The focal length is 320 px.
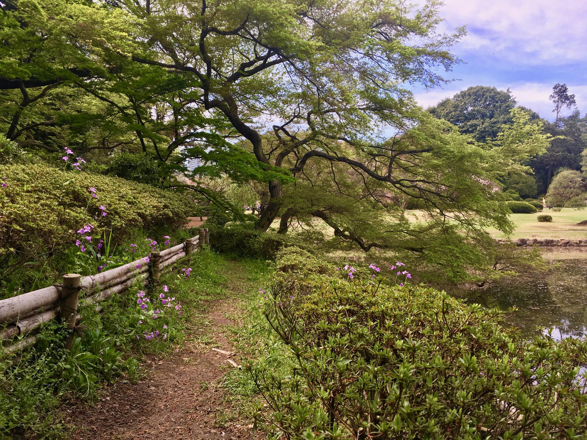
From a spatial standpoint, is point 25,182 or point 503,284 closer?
point 25,182

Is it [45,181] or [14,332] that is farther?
[45,181]

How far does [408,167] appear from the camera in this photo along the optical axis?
1133cm

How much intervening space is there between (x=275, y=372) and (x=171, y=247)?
178 inches

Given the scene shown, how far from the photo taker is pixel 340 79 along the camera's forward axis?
31.4ft

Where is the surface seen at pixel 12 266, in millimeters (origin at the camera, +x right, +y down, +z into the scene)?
(-2796, 460, 3197)

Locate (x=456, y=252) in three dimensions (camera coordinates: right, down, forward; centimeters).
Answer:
(472, 95, 930)

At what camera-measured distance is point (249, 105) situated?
11148 mm

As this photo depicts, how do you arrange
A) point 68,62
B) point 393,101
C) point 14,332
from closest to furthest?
1. point 14,332
2. point 68,62
3. point 393,101

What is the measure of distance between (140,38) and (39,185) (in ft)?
26.2

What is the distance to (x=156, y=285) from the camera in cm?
488

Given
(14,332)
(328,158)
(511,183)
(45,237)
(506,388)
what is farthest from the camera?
(511,183)

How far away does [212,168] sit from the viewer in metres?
8.71

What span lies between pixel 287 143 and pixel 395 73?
5.01m

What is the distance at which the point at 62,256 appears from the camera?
150 inches

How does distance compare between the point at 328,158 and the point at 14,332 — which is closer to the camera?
the point at 14,332

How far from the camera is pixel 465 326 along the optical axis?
6.75 feet

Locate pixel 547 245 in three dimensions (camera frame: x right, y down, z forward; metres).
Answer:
(15.32, 1.57, 19.34)

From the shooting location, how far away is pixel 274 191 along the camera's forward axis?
1199 centimetres

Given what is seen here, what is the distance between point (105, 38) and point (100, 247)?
556 cm

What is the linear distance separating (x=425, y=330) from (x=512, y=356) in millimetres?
536

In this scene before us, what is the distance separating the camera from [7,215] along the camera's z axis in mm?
2932

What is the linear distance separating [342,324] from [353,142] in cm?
923
